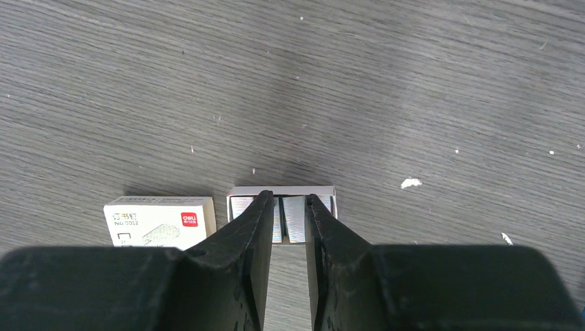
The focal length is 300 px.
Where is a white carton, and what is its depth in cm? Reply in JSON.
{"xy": [151, 221], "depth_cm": 15.8}
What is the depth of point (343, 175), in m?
0.16
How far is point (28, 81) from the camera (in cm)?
15.5
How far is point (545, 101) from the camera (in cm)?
13.8
